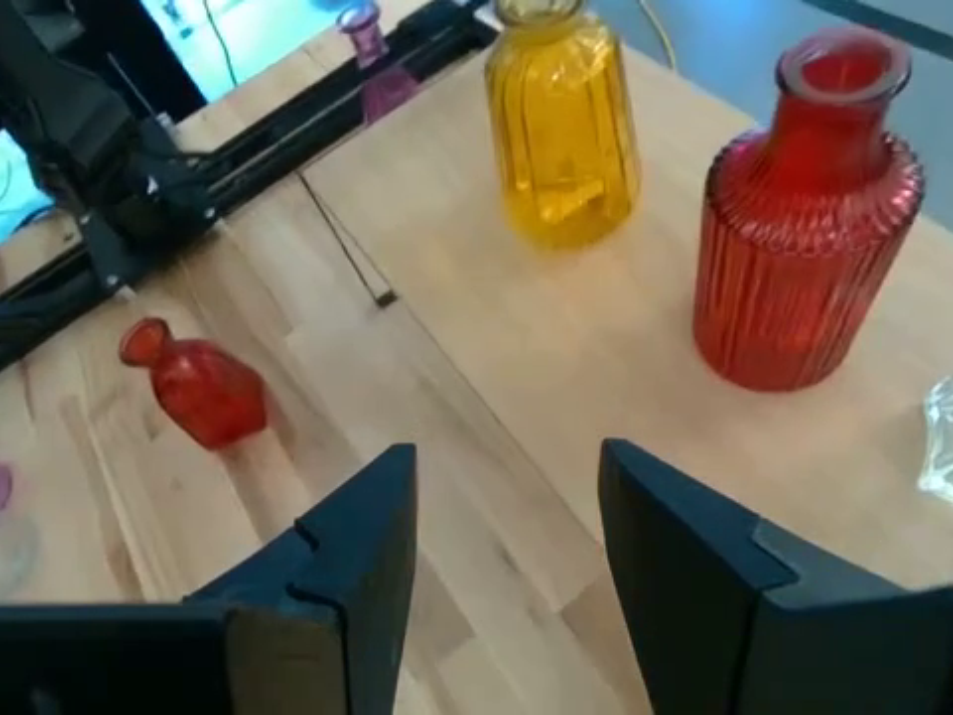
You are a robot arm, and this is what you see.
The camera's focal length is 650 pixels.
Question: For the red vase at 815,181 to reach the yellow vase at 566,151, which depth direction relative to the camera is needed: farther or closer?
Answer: farther

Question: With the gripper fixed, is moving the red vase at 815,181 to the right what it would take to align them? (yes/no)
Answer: No.

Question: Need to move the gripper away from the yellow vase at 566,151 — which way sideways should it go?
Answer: left

